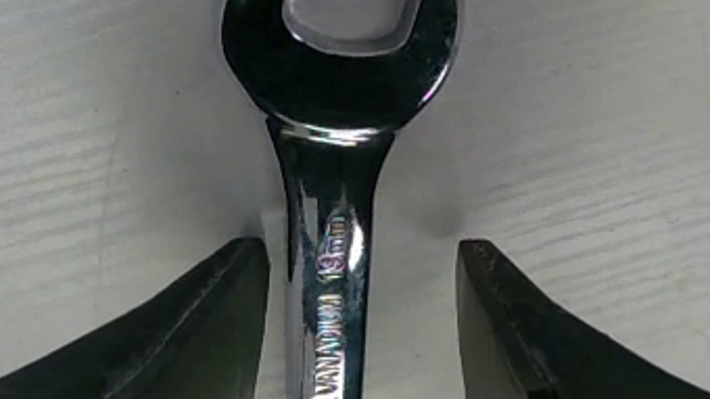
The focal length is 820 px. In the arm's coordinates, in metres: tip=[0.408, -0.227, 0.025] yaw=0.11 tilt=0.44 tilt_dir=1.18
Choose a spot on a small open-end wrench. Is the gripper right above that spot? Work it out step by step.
Small open-end wrench: at (337, 101)
Going straight down, the gripper lands at: (360, 254)
Error right in the picture ≈ -0.003 m
Error up in the picture ≈ 0.034 m
Picture right, in the arm's axes = (cos(yaw), sin(yaw)) = (cos(0.11), sin(0.11)) = (0.994, 0.110)
Picture up, in the arm's axes = (-sin(yaw), cos(yaw)) = (-0.110, 0.994)
Move = error right × picture right + error up × picture up = -0.003 × (0.994, 0.110) + 0.034 × (-0.110, 0.994) = (-0.007, 0.033) m
Target = tip + move = (0.408, -0.227) + (-0.007, 0.033) = (0.401, -0.194) m
Distance to move = √((-0.007)² + 0.033²) = 0.034 m
Lined up (within 0.02 m)? 0.034 ≥ 0.02, so no
